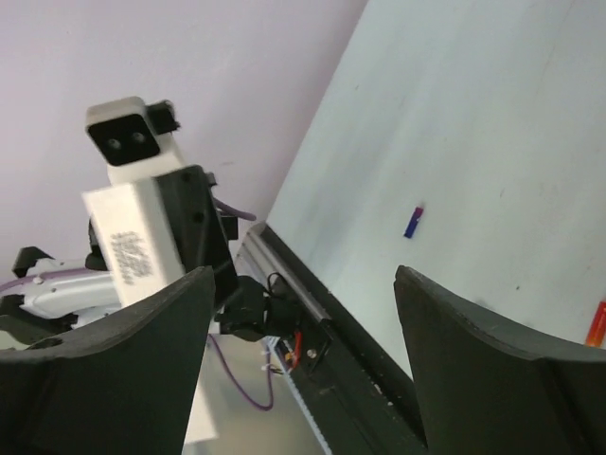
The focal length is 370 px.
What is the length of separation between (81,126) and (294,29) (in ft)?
1.454

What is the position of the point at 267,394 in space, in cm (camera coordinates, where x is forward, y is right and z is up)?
(64.9, -7.0, -29.0)

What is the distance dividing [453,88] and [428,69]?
0.068 metres

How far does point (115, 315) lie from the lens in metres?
0.094

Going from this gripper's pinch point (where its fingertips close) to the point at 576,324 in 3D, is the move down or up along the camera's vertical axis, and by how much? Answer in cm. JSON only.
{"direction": "down", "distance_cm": 6.5}

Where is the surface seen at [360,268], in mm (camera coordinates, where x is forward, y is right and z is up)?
(556, 80, -58)

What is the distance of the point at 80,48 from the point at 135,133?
1.614ft

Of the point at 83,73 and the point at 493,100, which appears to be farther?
the point at 83,73

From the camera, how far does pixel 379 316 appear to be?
0.500 metres

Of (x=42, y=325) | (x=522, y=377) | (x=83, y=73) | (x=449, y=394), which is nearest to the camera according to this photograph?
(x=522, y=377)

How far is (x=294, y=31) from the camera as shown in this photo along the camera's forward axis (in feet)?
2.422

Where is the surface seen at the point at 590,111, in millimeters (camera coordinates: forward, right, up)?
(354, 274, 115)

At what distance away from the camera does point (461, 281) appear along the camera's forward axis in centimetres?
41.7

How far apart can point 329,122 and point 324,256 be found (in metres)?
0.277

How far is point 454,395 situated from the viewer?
90 mm

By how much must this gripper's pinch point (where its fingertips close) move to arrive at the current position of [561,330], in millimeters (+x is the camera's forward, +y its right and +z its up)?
(176, 227, -73)

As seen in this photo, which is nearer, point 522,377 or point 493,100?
point 522,377

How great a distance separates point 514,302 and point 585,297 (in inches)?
2.39

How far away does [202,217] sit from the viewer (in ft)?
0.854

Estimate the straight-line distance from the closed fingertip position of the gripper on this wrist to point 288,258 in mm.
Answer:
583

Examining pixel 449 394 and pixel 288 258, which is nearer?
pixel 449 394

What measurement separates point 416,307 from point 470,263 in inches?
12.95

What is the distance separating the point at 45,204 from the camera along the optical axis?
2.276 feet

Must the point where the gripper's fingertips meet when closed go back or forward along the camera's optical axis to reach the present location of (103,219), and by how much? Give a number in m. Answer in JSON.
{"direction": "forward", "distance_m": 0.034}

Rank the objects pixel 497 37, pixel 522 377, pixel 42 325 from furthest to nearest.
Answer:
pixel 497 37, pixel 42 325, pixel 522 377

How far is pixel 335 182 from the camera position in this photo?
66.4 centimetres

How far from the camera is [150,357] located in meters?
0.089
